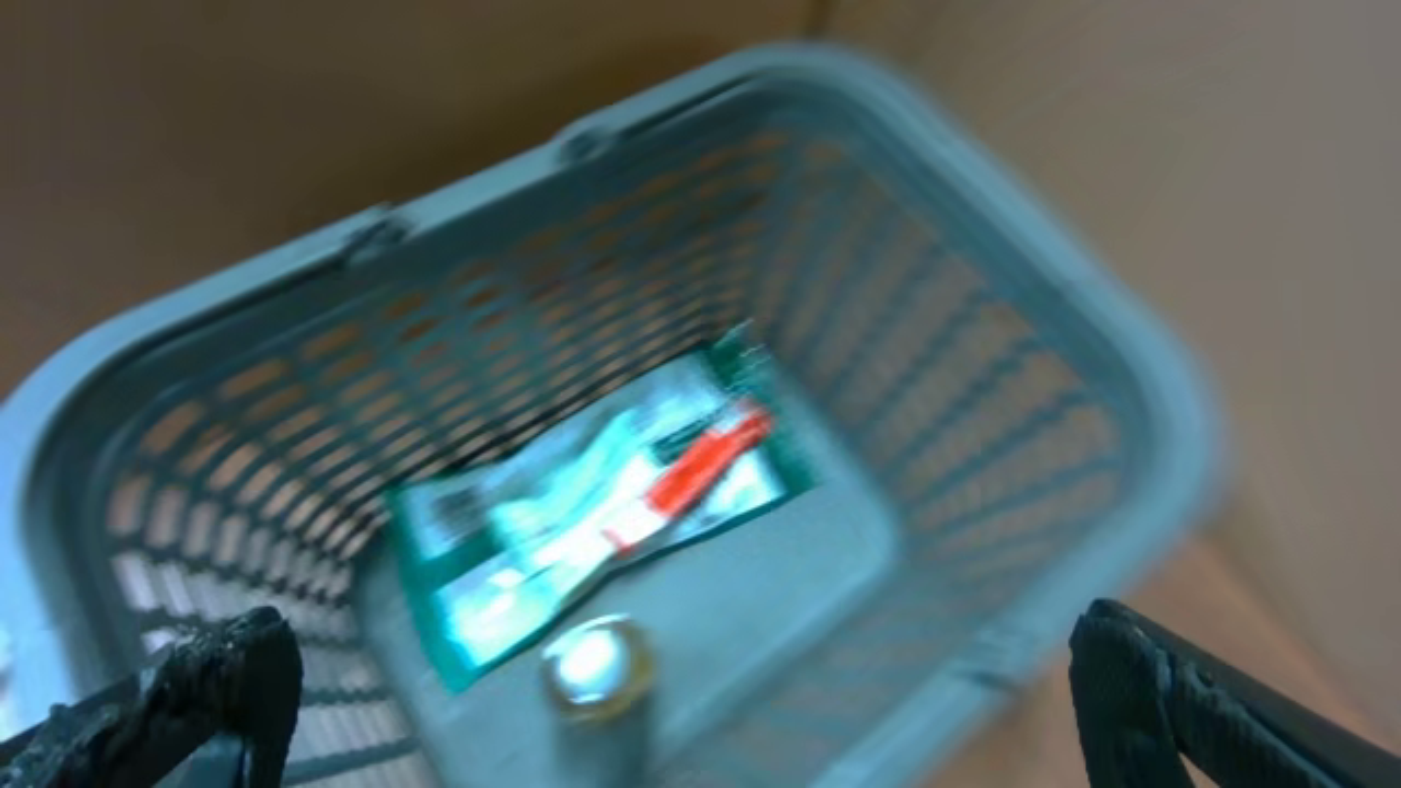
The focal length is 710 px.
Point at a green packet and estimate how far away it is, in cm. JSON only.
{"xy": [504, 548], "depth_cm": 46.4}
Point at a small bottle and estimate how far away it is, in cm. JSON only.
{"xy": [600, 653], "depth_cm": 39.7}
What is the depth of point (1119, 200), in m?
0.488
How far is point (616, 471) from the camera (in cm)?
48.9
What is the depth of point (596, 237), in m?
0.369
